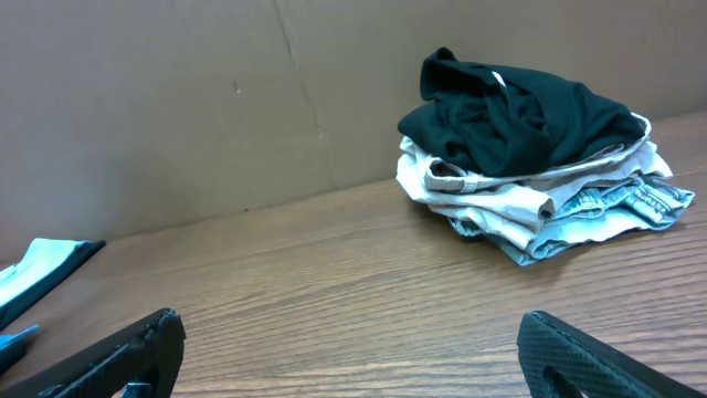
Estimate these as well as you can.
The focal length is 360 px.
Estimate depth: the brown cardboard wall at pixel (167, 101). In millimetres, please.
574 mm
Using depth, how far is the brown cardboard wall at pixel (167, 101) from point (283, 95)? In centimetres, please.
19.0 cm
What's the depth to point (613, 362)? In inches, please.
2.5 in
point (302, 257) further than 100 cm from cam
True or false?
false
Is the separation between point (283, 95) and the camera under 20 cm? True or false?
false
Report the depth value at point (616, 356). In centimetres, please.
6.6 cm
